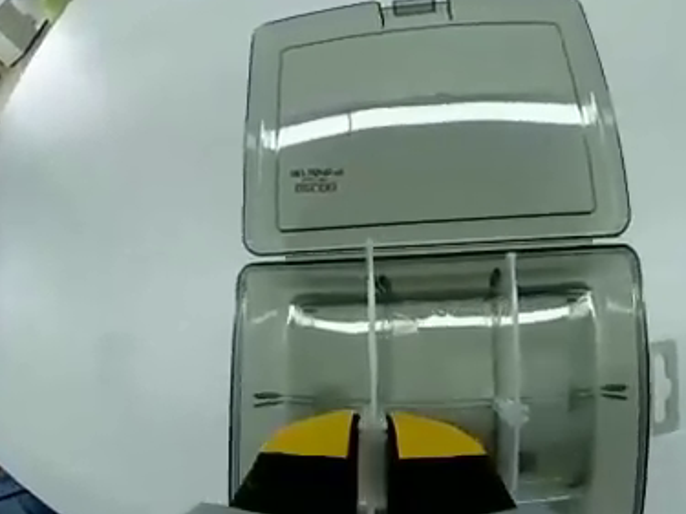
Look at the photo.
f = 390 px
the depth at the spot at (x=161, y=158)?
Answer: About 10.3in.
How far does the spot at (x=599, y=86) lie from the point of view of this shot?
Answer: I'd estimate 5.1in.
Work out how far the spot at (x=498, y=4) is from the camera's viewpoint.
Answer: That's 5.5in.
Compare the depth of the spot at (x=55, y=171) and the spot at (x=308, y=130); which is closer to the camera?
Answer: The spot at (x=308, y=130) sits closer.
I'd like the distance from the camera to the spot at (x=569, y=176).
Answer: Approximately 5.3in.
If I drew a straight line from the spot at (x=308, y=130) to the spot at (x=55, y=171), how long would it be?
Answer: Straight line: 12.7in.
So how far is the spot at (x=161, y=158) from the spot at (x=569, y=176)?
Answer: I get 10.5in.
